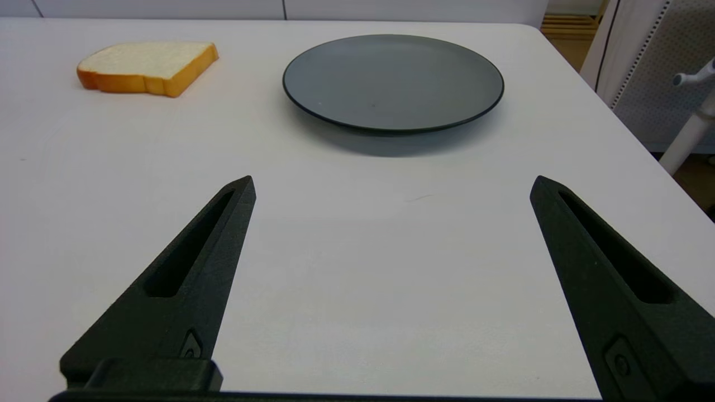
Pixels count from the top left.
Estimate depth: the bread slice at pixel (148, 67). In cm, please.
44.0 cm, roughly.
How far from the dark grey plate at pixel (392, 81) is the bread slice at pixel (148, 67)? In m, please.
Roughly 0.304 m.
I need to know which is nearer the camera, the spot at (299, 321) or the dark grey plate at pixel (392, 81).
It looks like the spot at (299, 321) is nearer.
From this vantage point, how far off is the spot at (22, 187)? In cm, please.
32.7 cm.
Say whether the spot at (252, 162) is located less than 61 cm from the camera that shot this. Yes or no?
Yes
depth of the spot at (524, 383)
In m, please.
Estimated at 0.200 m.
